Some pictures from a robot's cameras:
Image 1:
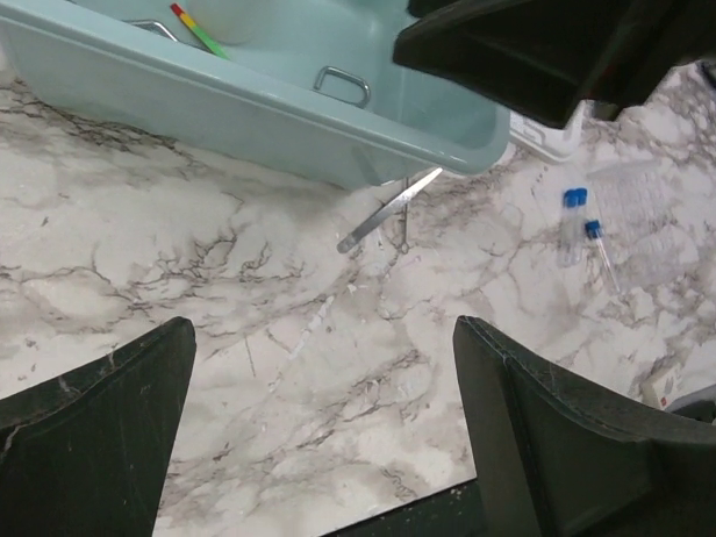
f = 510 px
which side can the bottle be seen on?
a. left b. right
a. left

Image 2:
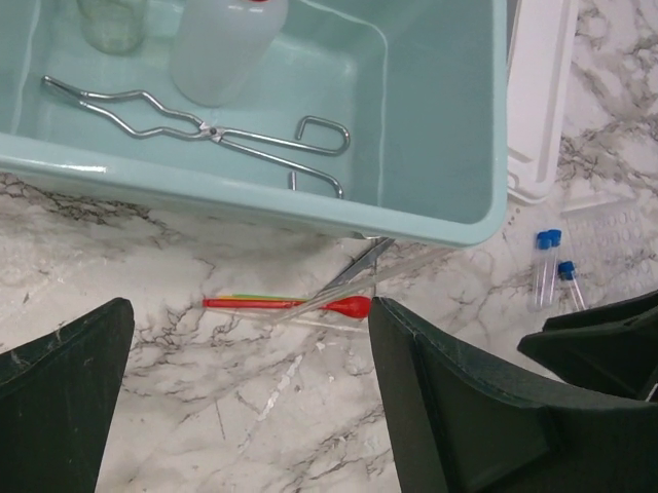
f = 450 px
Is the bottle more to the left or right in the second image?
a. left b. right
a. left

